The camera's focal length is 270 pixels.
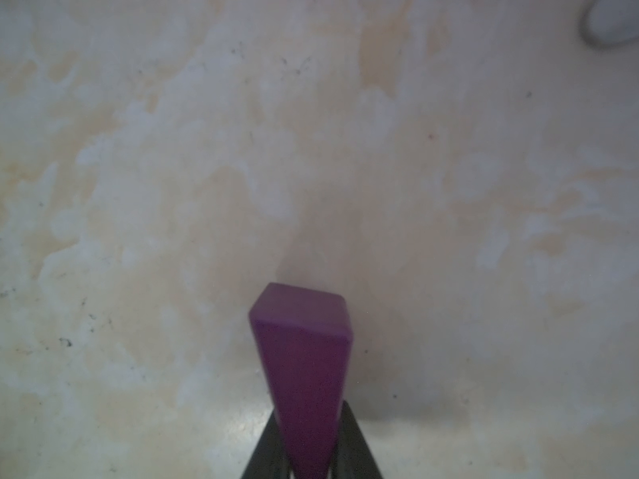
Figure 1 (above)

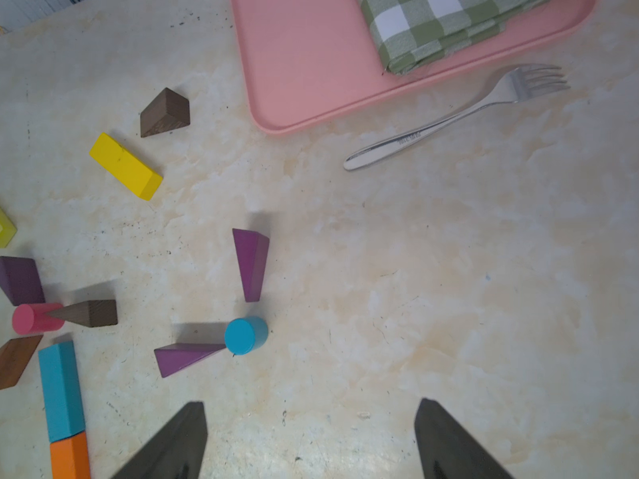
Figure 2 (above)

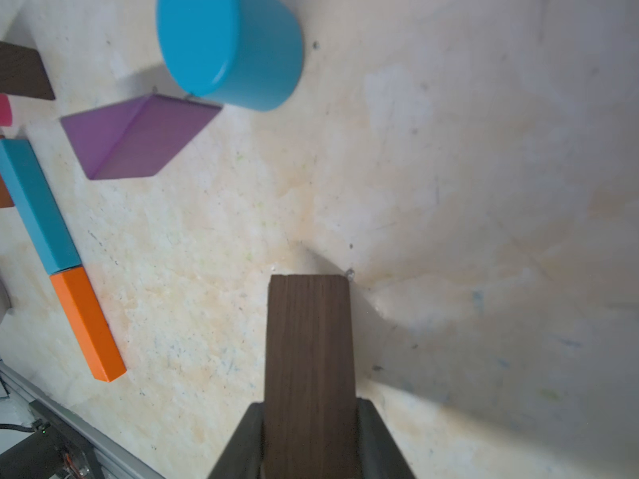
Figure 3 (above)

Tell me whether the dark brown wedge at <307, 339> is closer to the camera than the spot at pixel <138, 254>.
Yes
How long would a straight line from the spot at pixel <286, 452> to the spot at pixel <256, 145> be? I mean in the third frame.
Approx. 95 millimetres
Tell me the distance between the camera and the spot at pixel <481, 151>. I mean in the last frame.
Approx. 71 millimetres
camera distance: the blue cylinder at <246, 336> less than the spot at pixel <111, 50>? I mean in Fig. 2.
Yes
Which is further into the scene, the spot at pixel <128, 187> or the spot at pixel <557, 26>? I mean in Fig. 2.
The spot at pixel <128, 187>
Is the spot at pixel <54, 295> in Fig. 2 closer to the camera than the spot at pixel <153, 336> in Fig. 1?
No
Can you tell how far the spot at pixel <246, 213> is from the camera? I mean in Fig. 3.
Approx. 112 millimetres
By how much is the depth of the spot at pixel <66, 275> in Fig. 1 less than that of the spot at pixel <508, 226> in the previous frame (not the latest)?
121 millimetres
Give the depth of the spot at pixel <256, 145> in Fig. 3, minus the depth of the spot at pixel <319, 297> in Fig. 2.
-143 millimetres
